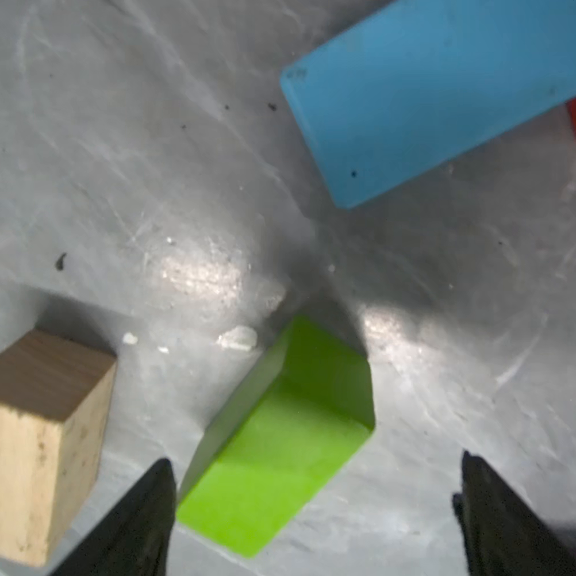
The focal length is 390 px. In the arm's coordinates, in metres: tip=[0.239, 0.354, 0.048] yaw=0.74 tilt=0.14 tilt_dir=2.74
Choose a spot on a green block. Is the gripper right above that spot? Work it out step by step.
Green block: at (277, 442)
Where the gripper would land: (305, 455)
Error right in the picture ~ -0.007 m
Error up in the picture ~ 0.004 m
Picture right, in the arm's axes = (cos(yaw), sin(yaw)) = (cos(0.74), sin(0.74)) = (0.738, 0.674)
Picture up, in the arm's axes = (-sin(yaw), cos(yaw)) = (-0.674, 0.738)
Move = error right * picture right + error up * picture up = -0.007 * (0.738, 0.674) + 0.004 * (-0.674, 0.738) = (-0.008, -0.002) m
Target = tip + move = (0.239, 0.354) + (-0.008, -0.002) = (0.231, 0.352) m
Distance to move = sqrt((-0.008)**2 + (-0.002)**2) = 0.008 m
Lined up (within 0.02 m)? 0.008 < 0.02, so yes
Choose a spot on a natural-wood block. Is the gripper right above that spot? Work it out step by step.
Natural-wood block: at (27, 442)
Where the gripper would land: (305, 455)
Error right in the picture ~ -0.077 m
Error up in the picture ~ -0.001 m
Picture right, in the arm's axes = (cos(yaw), sin(yaw)) = (cos(0.74), sin(0.74)) = (0.738, 0.674)
Picture up, in the arm's axes = (-sin(yaw), cos(yaw)) = (-0.674, 0.738)
Move = error right * picture right + error up * picture up = -0.077 * (0.738, 0.674) + (-0.001) * (-0.674, 0.738) = (-0.056, -0.053) m
Target = tip + move = (0.239, 0.354) + (-0.056, -0.053) = (0.183, 0.301) m
Distance to move = sqrt((-0.056)**2 + (-0.053)**2) = 0.077 m
Lined up (within 0.02 m)? 0.077 >= 0.02, so no
